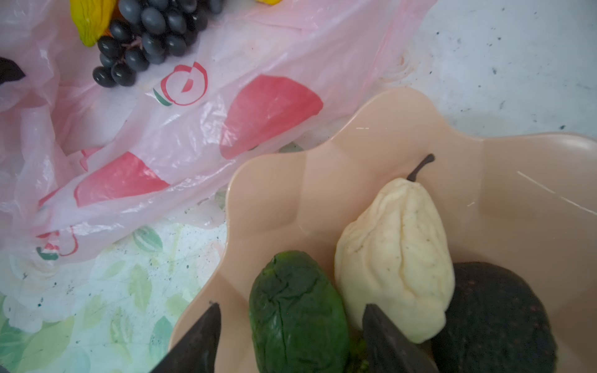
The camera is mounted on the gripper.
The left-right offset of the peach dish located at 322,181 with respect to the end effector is 18 millimetres right.
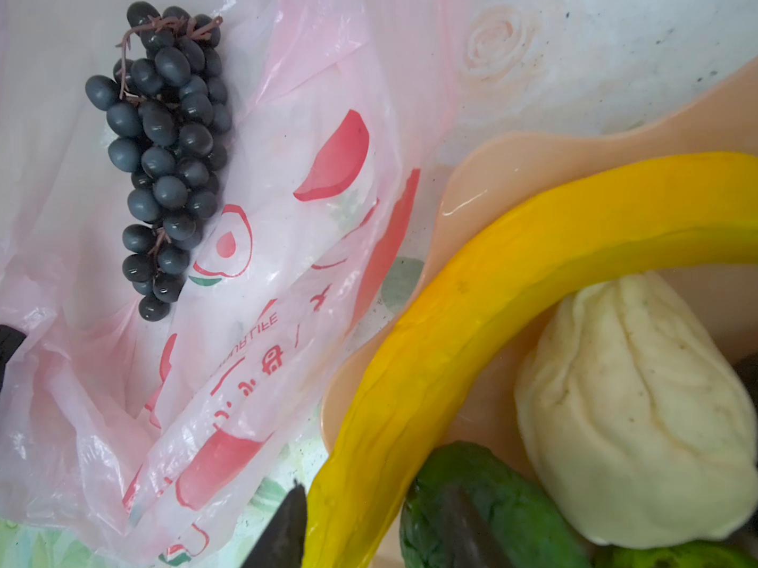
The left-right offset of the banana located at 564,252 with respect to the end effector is 54 millimetres right.
